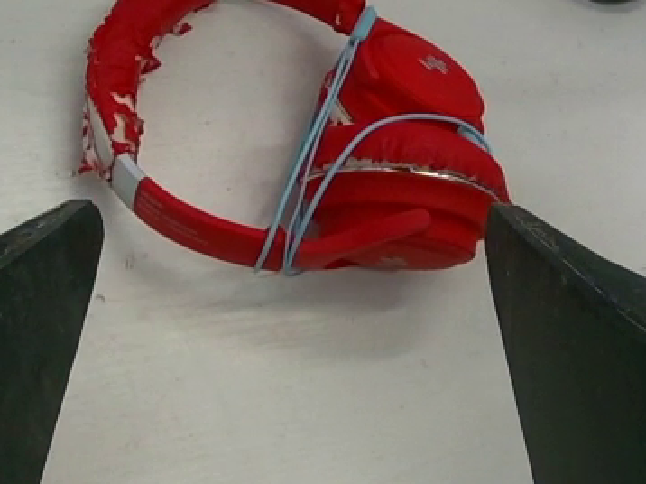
Q1. Do you know how far the fingertips are from the red headphones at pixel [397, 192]?
A1. ~13.9 cm

